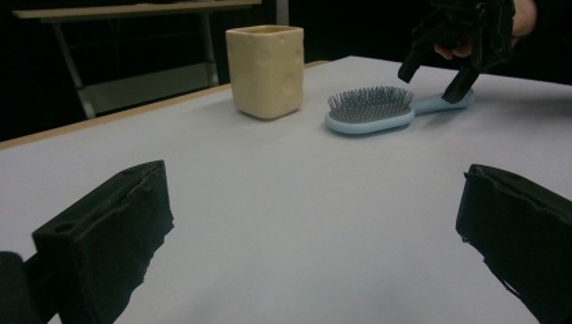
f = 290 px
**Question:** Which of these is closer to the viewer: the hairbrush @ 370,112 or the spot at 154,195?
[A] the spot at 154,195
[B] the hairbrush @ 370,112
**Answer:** A

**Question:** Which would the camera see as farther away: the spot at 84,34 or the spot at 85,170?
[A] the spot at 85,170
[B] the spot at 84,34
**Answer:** B

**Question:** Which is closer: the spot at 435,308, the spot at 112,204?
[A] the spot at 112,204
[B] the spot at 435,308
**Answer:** A

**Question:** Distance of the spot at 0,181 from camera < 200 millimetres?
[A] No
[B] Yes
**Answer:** A

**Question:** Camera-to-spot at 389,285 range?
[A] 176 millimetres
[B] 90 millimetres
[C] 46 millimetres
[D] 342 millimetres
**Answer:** A

